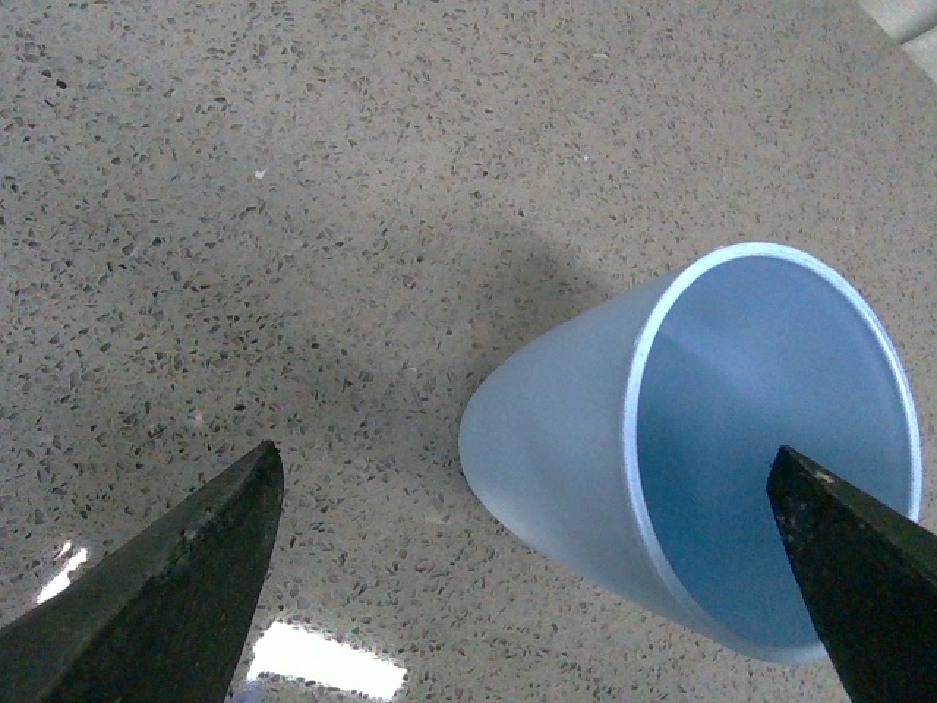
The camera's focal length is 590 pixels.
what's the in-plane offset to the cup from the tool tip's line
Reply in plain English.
The horizontal and vertical correction to target the cup is 1.4cm right and 0.9cm up.

